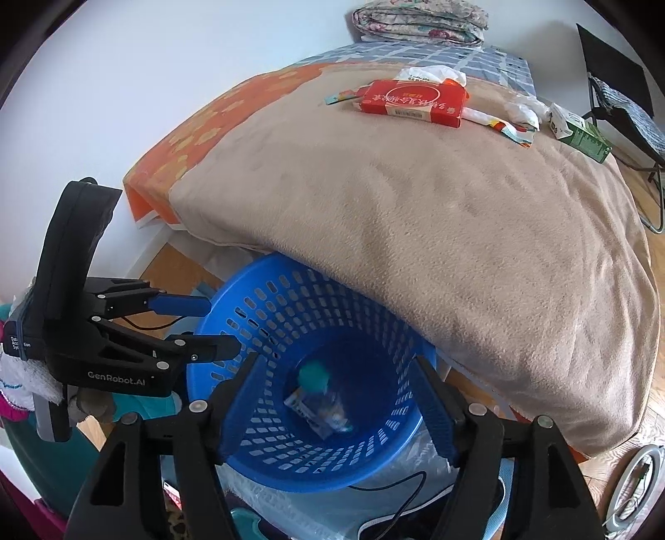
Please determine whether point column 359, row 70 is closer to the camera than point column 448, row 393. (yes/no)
no
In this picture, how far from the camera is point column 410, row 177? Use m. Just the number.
0.218
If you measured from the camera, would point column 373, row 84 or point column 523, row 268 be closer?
point column 523, row 268
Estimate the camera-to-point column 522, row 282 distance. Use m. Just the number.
0.157
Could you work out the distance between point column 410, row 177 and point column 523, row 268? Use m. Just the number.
0.131
